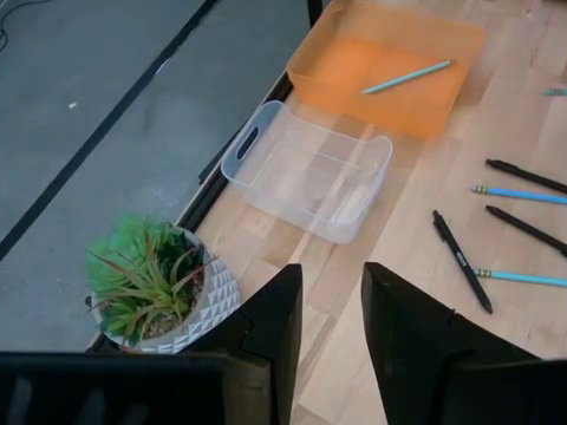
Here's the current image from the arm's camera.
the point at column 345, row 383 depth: 0.435m
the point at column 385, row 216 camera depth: 0.522m
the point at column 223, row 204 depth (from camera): 0.574m
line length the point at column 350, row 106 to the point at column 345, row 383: 0.393m
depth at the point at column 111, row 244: 0.378m
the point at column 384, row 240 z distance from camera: 0.507m
